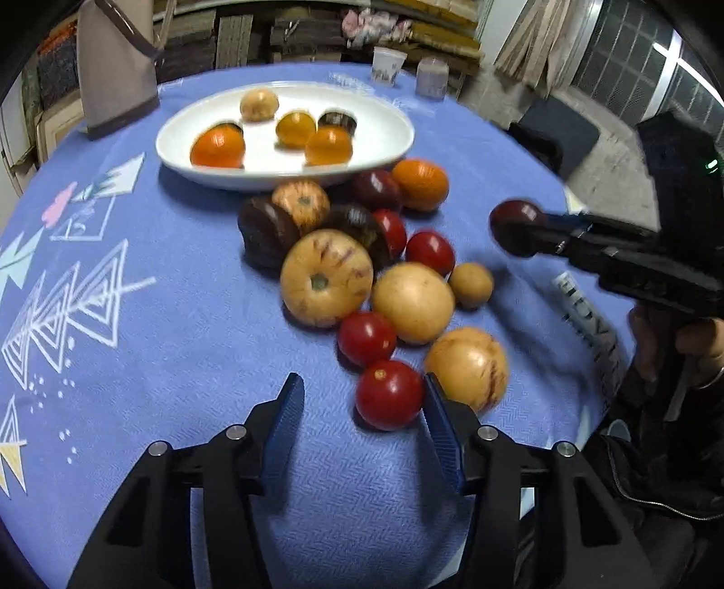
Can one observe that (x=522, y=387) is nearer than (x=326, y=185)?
Yes

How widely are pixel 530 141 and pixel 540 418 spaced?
3.951ft

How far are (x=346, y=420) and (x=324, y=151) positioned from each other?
0.184 meters

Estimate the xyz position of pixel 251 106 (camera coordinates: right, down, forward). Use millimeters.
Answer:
(-123, -221, 228)

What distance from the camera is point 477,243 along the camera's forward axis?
0.209m

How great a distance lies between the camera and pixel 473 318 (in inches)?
6.63

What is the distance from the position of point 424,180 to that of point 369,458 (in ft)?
0.595

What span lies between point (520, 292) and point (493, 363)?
0.352 ft

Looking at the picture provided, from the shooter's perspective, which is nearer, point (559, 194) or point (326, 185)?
point (326, 185)

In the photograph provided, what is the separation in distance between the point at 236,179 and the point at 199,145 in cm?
5.5

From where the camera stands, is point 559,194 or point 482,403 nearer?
point 482,403

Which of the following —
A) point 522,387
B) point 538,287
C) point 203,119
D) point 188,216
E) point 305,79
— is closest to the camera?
point 522,387

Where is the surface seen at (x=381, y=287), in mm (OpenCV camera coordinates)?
(9, -11, 139)

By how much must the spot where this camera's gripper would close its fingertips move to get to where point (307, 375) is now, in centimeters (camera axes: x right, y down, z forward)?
(-2.7, -0.2, 0.0)

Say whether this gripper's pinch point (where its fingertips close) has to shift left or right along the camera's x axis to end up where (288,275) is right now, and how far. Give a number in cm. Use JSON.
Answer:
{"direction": "left", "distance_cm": 3.6}

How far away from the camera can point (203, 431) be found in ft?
0.344

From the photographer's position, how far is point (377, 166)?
7.32 inches

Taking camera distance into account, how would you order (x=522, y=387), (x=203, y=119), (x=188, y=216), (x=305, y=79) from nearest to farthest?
(x=522, y=387) → (x=188, y=216) → (x=203, y=119) → (x=305, y=79)

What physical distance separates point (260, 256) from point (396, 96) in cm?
47.9

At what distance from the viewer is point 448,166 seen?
0.911 feet

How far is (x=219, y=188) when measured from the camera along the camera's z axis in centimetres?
17.2

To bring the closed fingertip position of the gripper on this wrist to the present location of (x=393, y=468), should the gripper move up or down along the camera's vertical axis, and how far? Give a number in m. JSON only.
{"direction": "down", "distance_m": 0.038}

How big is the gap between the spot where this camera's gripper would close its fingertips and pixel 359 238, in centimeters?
7.1

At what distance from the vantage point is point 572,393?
14.7cm

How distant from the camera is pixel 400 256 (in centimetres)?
17.9

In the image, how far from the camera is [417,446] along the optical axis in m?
0.120

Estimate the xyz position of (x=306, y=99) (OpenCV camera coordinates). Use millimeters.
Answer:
(-76, -278, 289)
